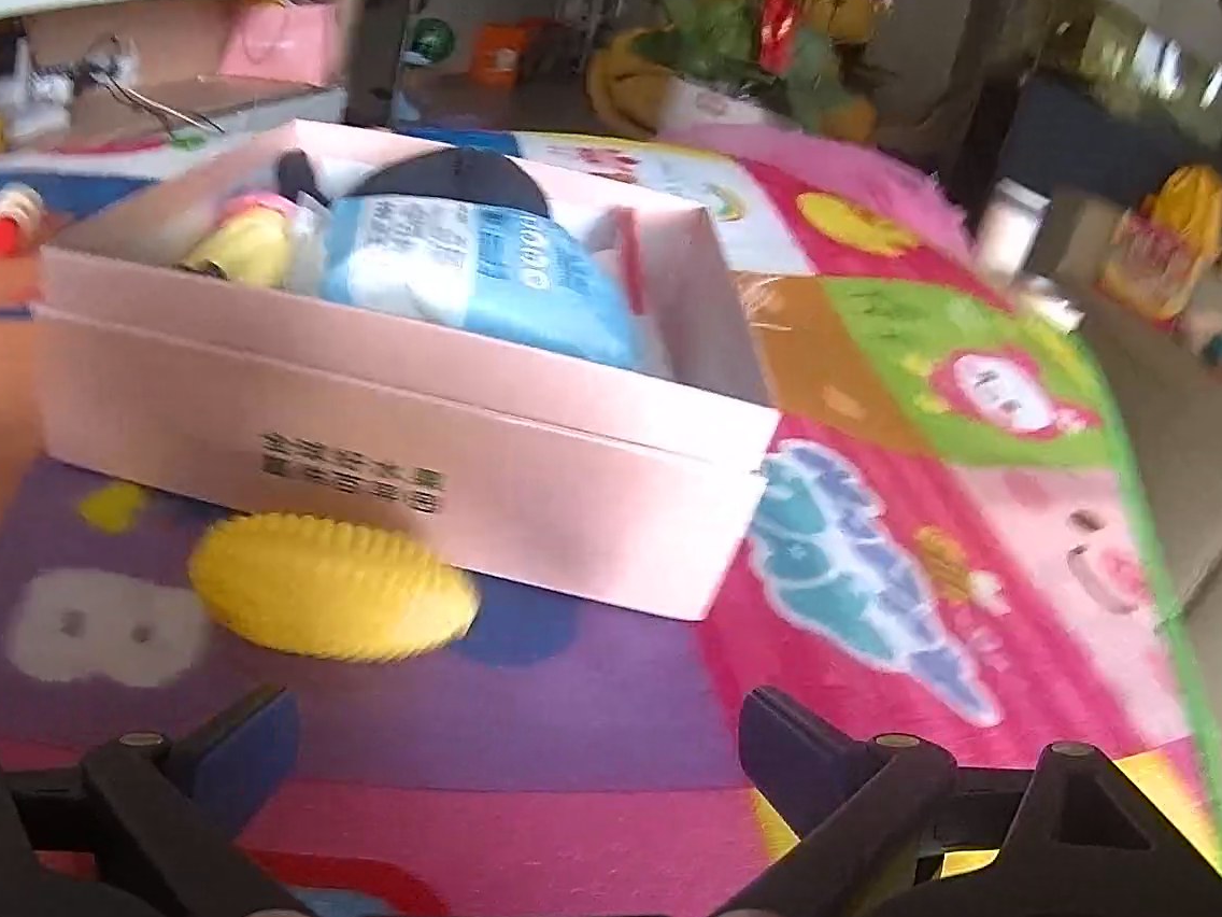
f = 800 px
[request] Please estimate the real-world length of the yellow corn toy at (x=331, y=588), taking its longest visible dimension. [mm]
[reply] 70 mm
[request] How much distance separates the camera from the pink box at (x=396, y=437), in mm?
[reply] 195 mm
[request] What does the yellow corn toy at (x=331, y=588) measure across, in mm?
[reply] 32 mm
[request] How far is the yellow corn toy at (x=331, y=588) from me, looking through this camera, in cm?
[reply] 17.5 cm
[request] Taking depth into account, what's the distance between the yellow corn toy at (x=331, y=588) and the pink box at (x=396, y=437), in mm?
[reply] 42 mm
